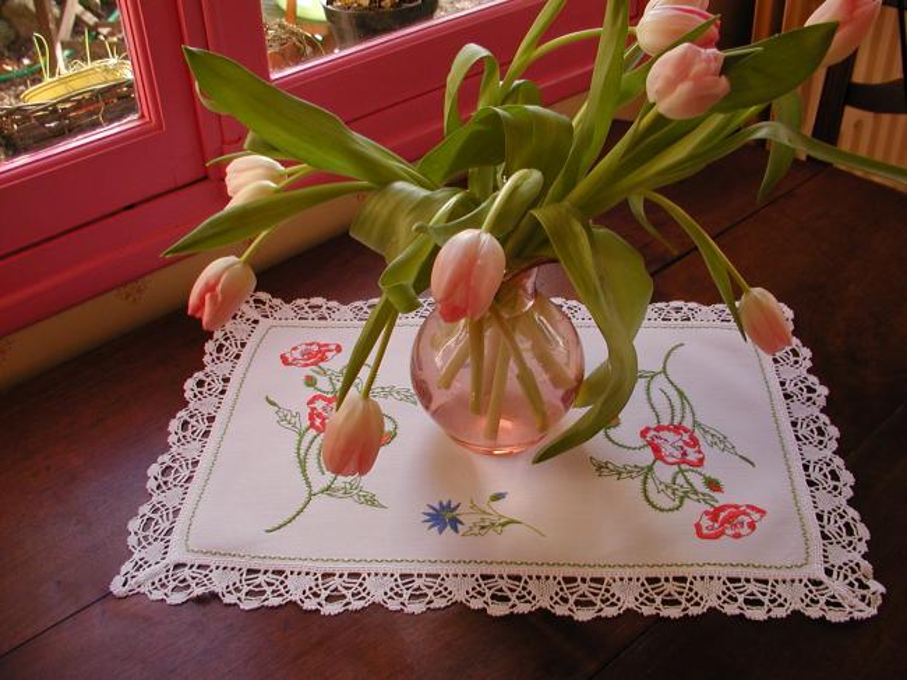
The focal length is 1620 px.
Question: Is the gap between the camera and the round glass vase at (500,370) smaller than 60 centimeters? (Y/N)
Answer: N

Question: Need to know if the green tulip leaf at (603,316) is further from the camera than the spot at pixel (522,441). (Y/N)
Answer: N

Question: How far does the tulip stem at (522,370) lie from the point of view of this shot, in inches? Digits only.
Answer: 43

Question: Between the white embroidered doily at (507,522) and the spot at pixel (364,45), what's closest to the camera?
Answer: white embroidered doily at (507,522)

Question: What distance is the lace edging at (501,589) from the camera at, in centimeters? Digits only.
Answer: 108

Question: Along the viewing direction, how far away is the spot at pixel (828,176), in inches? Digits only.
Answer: 60

